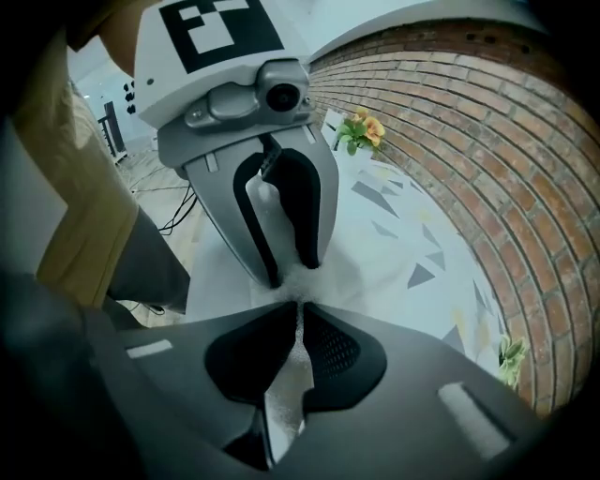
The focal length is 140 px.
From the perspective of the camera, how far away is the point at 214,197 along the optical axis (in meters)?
0.09

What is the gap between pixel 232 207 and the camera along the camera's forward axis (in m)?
0.10

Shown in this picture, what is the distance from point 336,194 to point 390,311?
0.464 feet

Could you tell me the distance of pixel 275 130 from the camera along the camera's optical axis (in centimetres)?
9.6

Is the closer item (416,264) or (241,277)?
(241,277)

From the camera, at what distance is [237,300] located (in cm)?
11.6

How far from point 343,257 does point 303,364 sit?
0.12 meters

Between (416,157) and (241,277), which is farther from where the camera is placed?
(416,157)

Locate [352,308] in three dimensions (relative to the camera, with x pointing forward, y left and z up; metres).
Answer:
(0.130, -0.051, -0.076)

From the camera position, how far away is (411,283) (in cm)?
16.0

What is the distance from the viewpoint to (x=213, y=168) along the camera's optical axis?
0.276 ft

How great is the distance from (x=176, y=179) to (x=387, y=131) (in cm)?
202.2

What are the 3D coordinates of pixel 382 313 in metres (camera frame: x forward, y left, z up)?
(0.130, -0.088, -0.086)

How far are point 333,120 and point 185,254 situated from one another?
1415 mm

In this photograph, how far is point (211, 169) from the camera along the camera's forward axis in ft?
0.28

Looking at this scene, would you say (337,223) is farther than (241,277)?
Yes

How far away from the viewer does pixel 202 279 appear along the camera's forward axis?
0.12 m

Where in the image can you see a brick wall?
[487, 141]
